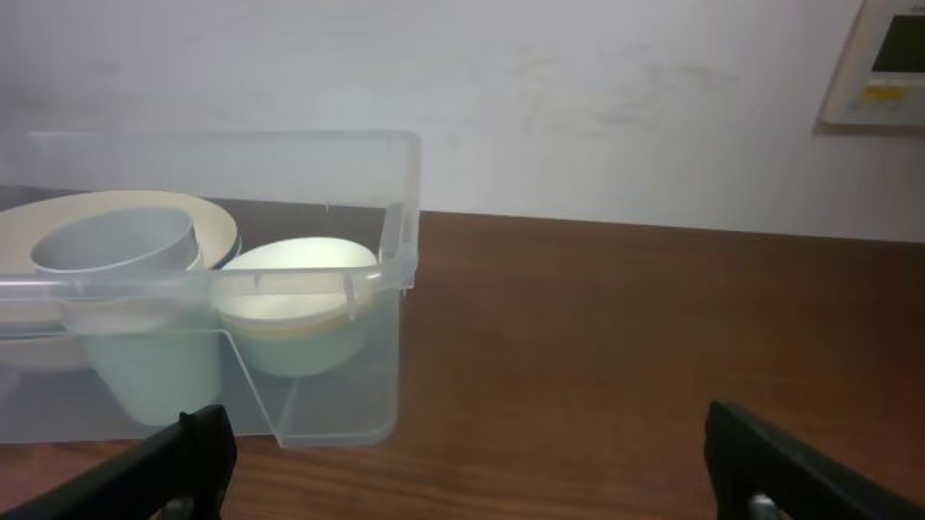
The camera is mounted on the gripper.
the container @ <307, 185> L/R of the fingertips: Left
approach-axis distance from the fingertips to the container @ <307, 185>: 384 mm
